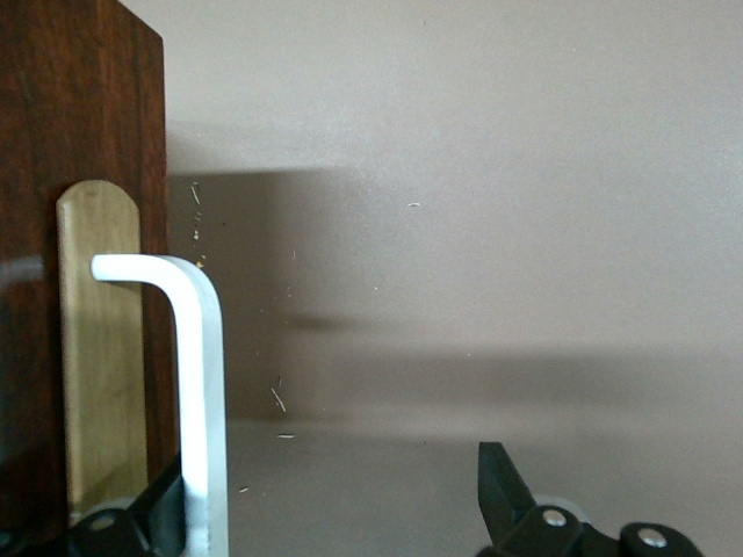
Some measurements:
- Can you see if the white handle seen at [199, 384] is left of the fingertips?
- yes
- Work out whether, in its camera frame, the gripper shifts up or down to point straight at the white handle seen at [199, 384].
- up
